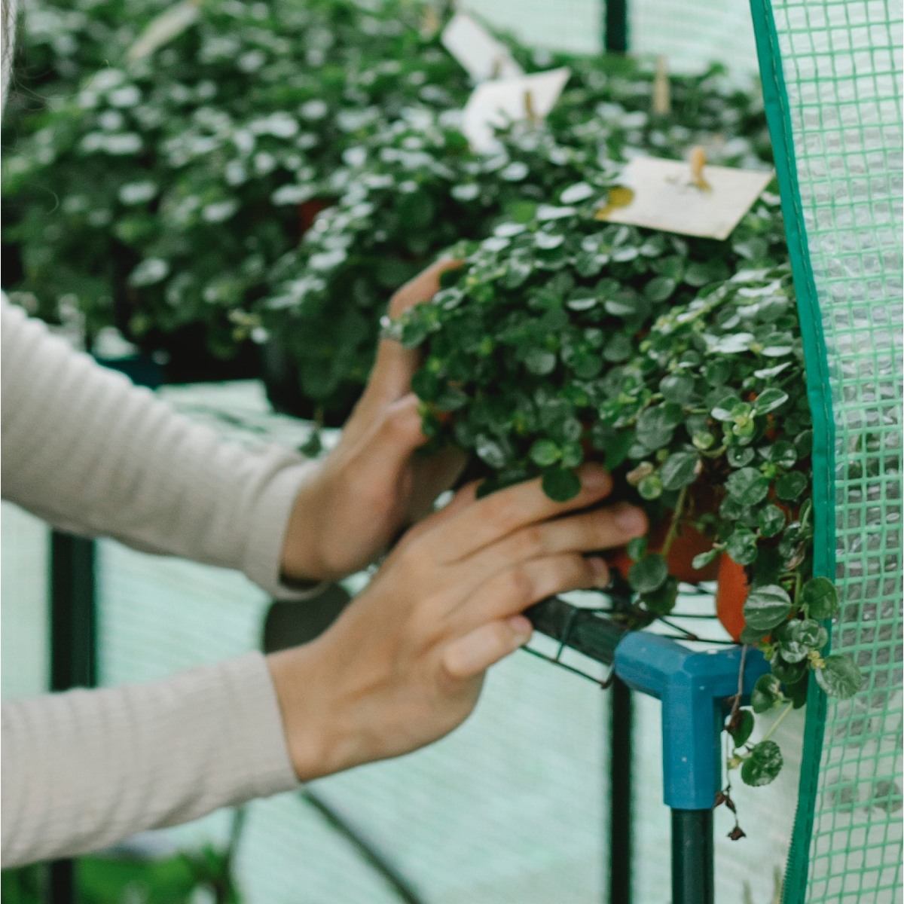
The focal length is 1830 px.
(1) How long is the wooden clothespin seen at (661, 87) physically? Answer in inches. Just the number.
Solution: 1.6
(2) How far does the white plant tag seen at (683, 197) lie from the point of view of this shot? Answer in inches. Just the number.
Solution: 34.7
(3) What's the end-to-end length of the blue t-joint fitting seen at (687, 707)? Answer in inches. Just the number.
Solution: 2.7
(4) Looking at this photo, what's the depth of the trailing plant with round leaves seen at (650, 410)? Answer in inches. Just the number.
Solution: 29.8
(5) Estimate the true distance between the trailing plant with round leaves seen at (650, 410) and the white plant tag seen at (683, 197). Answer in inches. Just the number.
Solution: 6.5
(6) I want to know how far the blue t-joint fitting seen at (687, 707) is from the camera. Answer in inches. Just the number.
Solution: 28.3
